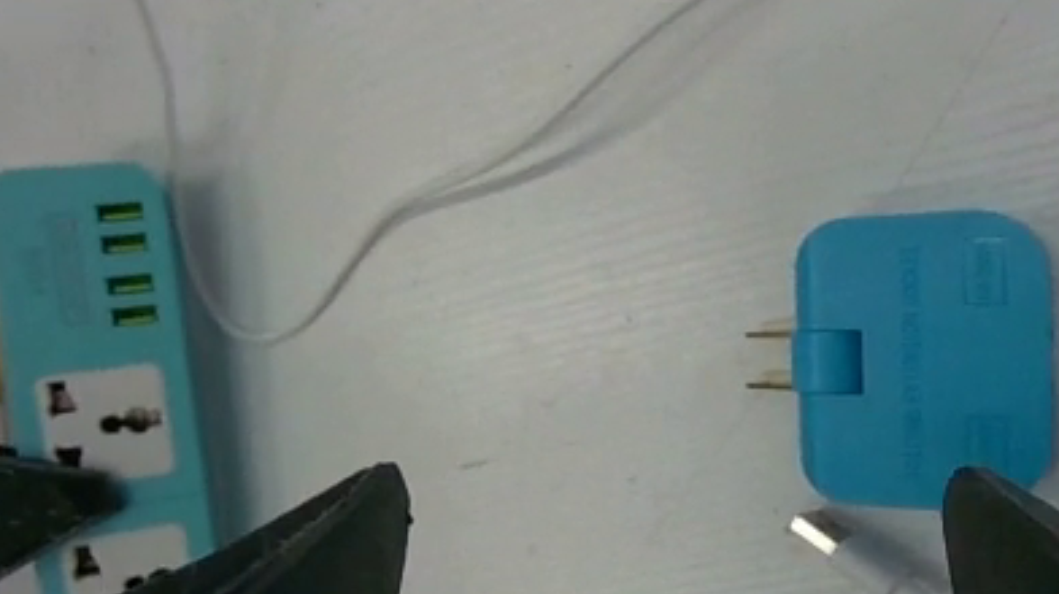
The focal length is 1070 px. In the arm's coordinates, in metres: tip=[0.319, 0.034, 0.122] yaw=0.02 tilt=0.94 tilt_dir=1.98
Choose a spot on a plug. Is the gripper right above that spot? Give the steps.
Plug: pixel (930, 357)
Going straight down, the gripper lands at: (875, 435)
Error right in the image ≈ 0.012 m
Error up in the image ≈ 0.018 m
Image right, in the arm's axes = (cos(yaw), sin(yaw)) = (cos(0.02), sin(0.02)) = (1.000, 0.020)
Image up, in the arm's axes = (-sin(yaw), cos(yaw)) = (-0.020, 1.000)
Move = error right × image right + error up × image up = 0.012 × (1.000, 0.020) + 0.018 × (-0.020, 1.000) = (0.012, 0.018) m
Goal = tip + move = (0.319, 0.034) + (0.012, 0.018) = (0.331, 0.052) m
Distance to move = √(0.012² + 0.018²) = 0.022 m
Lined up (within 0.02 m)? 0.022 ≥ 0.02, so no
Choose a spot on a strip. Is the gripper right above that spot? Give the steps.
Strip: pixel (104, 379)
Going straight down, the gripper lands at: (875, 435)
Error right in the image ≈ -0.229 m
Error up in the image ≈ 0.009 m
Image right, in the arm's axes = (cos(yaw), sin(yaw)) = (cos(0.02), sin(0.02)) = (1.000, 0.020)
Image up, in the arm's axes = (-sin(yaw), cos(yaw)) = (-0.020, 1.000)
Move = error right × image right + error up × image up = -0.229 × (1.000, 0.020) + 0.009 × (-0.020, 1.000) = (-0.229, 0.004) m
Goal = tip + move = (0.319, 0.034) + (-0.229, 0.004) = (0.090, 0.038) m
Distance to move = √((-0.229)² + 0.004²) = 0.229 m
Lined up (within 0.02 m)? 0.229 ≥ 0.02, so no
